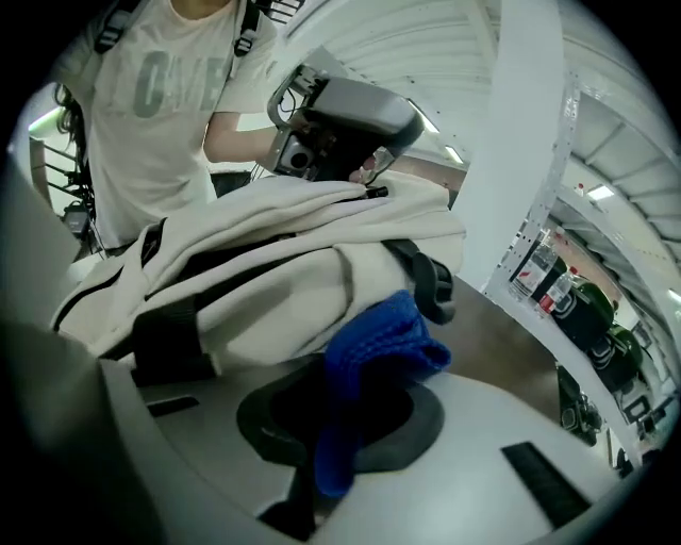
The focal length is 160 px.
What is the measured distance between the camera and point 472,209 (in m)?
0.400

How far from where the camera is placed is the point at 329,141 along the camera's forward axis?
0.128m

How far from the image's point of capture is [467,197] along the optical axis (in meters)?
0.400

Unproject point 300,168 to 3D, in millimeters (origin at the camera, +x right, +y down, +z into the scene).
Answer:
(-48, -113, 151)

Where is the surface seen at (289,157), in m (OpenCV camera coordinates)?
(-0.057, -0.122, 0.141)

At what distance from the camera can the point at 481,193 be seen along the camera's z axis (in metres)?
0.366

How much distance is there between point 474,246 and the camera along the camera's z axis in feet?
1.405

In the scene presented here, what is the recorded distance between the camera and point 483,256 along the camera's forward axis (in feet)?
1.350

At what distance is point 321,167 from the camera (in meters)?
0.145

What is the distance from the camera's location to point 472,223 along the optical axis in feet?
1.350

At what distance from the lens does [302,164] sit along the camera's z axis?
14.8cm
